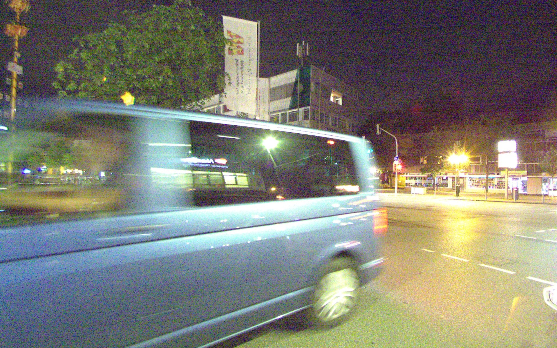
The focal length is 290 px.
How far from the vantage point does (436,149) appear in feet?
138

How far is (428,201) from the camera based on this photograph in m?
19.8

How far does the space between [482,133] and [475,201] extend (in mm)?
32999

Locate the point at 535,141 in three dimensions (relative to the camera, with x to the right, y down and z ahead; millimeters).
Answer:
(37373, -4935, 41786)

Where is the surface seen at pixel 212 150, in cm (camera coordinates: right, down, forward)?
(-49, -18, 204)

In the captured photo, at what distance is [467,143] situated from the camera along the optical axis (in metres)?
38.5

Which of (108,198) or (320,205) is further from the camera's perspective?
(320,205)

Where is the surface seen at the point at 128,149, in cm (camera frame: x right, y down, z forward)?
(-92, -15, 172)

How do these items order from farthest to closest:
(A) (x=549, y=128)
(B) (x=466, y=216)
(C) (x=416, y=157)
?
(C) (x=416, y=157)
(A) (x=549, y=128)
(B) (x=466, y=216)

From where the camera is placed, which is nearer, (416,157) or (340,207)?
(340,207)

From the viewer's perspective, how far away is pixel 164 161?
86.9 inches

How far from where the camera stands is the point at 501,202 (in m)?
19.7

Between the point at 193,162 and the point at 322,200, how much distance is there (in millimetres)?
1211

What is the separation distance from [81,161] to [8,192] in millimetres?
345

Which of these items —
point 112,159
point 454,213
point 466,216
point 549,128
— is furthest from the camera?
point 549,128

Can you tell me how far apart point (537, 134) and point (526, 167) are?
15.9 feet

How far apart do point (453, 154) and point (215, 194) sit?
32.5 meters

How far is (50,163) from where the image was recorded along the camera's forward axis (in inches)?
57.2

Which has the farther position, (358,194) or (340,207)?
(358,194)

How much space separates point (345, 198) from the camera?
2.84 metres

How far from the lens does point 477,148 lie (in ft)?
137

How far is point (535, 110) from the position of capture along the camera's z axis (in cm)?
4653

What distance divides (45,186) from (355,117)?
49.5m
